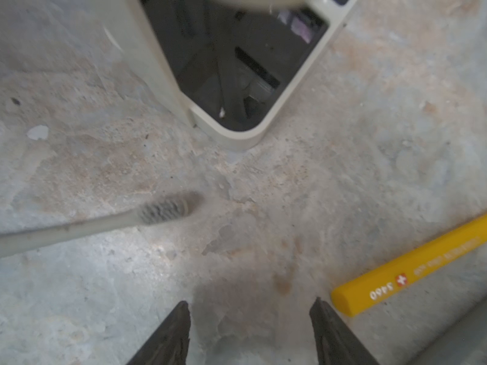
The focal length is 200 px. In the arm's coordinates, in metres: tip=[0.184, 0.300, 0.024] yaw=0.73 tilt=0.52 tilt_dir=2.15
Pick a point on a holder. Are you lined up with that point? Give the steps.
Holder: at (237, 137)
Spot straight below the gripper: (250, 297)
Gap right in the picture ≈ -0.008 m
Gap up in the picture ≈ 0.073 m
Picture right, in the arm's axes = (cos(yaw), sin(yaw)) = (cos(0.73), sin(0.73)) = (0.745, 0.667)
Picture up, in the arm's axes = (-sin(yaw), cos(yaw)) = (-0.667, 0.745)
Move = gap right × picture right + gap up × picture up = -0.008 × (0.745, 0.667) + 0.073 × (-0.667, 0.745) = (-0.055, 0.049) m
Goal = tip + move = (0.184, 0.300) + (-0.055, 0.049) = (0.129, 0.349) m
Length of the move = √((-0.055)² + 0.049²) = 0.074 m
Lined up (within 0.02 m)? 0.074 ≥ 0.02, so no
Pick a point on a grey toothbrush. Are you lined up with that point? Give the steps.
Grey toothbrush: at (78, 228)
Spot straight below the gripper: (250, 297)
Gap right in the picture ≈ -0.086 m
Gap up in the picture ≈ 0.034 m
Picture right, in the arm's axes = (cos(yaw), sin(yaw)) = (cos(0.73), sin(0.73)) = (0.745, 0.667)
Picture up, in the arm's axes = (-sin(yaw), cos(yaw)) = (-0.667, 0.745)
Move = gap right × picture right + gap up × picture up = -0.086 × (0.745, 0.667) + 0.034 × (-0.667, 0.745) = (-0.087, -0.032) m
Goal = tip + move = (0.184, 0.300) + (-0.087, -0.032) = (0.097, 0.268) m
Length of the move = √((-0.087)² + (-0.032)²) = 0.093 m
Lined up (within 0.02 m)? 0.093 ≥ 0.02, so no
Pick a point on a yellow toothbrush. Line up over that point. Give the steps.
Yellow toothbrush: at (442, 253)
Spot straight below the gripper: (250, 297)
Gap right in the picture ≈ 0.103 m
Gap up in the picture ≈ 0.022 m
Picture right, in the arm's axes = (cos(yaw), sin(yaw)) = (cos(0.73), sin(0.73)) = (0.745, 0.667)
Picture up, in the arm's axes = (-sin(yaw), cos(yaw)) = (-0.667, 0.745)
Move = gap right × picture right + gap up × picture up = 0.103 × (0.745, 0.667) + 0.022 × (-0.667, 0.745) = (0.062, 0.085) m
Goal = tip + move = (0.184, 0.300) + (0.062, 0.085) = (0.246, 0.385) m
Length of the move = √(0.062² + 0.085²) = 0.105 m
Already lined up (within 0.02 m)? 0.105 ≥ 0.02, so no
